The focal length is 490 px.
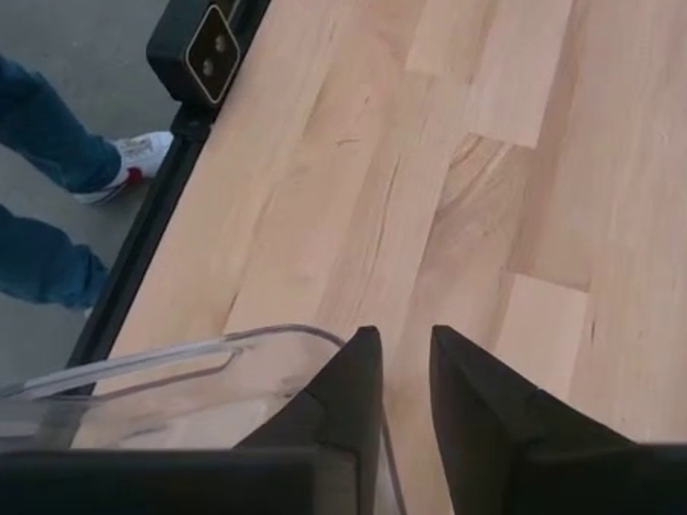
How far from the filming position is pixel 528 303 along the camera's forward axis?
10.38 inches

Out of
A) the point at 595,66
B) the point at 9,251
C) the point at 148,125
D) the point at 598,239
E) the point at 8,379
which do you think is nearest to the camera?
the point at 598,239

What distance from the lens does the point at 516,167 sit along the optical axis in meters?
0.288

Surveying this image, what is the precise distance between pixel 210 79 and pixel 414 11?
0.474 feet

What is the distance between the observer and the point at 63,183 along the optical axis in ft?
3.731

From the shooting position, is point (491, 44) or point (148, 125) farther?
point (148, 125)

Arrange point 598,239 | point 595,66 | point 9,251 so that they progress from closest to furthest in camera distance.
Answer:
1. point 598,239
2. point 595,66
3. point 9,251

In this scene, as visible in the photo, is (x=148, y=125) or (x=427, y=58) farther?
(x=148, y=125)

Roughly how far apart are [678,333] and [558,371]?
0.222 feet

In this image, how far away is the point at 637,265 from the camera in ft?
0.866

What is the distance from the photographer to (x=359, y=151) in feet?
0.990

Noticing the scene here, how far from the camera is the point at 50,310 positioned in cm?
116.9

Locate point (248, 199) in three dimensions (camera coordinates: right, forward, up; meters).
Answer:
(-0.057, 0.299, 0.035)

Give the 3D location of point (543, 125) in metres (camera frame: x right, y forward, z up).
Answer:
(0.122, 0.295, 0.081)

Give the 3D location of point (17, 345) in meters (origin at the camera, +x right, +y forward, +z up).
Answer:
(-0.751, 1.151, -0.204)

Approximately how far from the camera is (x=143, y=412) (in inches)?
10.40

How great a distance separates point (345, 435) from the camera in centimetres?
6.0

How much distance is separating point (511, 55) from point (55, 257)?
0.956 m

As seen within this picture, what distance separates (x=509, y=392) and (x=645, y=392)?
22.0 cm

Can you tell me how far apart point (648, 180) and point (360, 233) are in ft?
0.558

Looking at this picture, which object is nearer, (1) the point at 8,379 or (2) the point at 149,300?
(2) the point at 149,300

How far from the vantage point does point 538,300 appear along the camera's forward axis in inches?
10.38

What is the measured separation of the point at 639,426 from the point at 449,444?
206 millimetres
